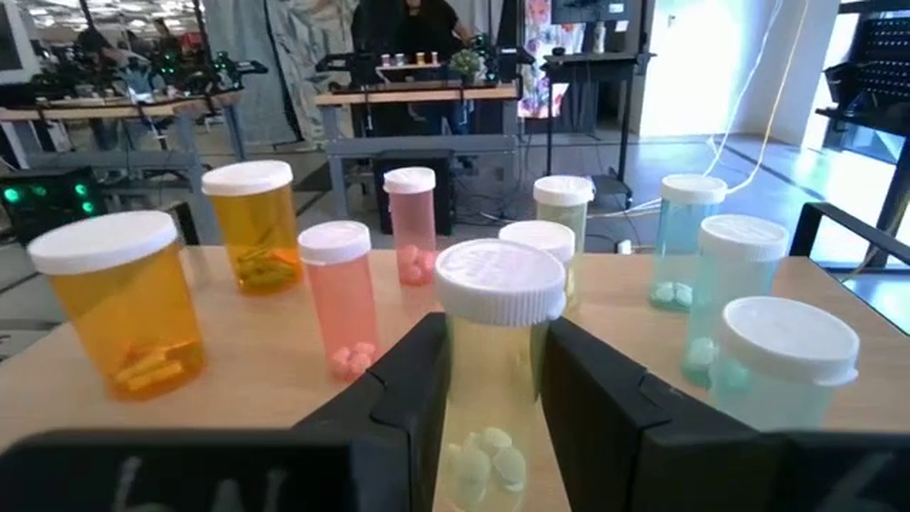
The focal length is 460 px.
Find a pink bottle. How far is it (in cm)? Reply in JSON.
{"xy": [408, 187], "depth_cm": 24.0}
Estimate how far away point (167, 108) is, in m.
2.88
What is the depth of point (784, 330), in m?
0.10
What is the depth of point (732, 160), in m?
3.72
